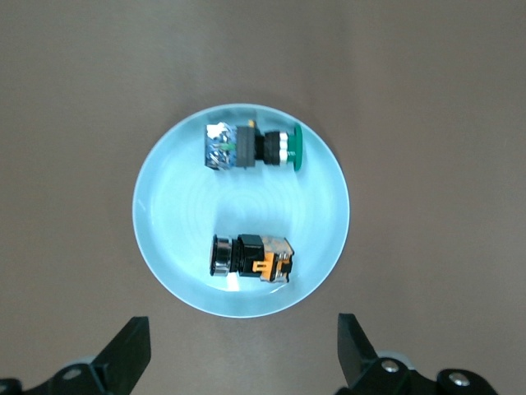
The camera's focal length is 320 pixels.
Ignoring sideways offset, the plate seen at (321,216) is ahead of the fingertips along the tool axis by 128 mm.
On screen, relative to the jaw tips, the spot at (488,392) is lower.
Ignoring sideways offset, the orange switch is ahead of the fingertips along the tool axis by 92 mm.
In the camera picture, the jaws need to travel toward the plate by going up.
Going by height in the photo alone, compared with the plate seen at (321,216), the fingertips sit lower.
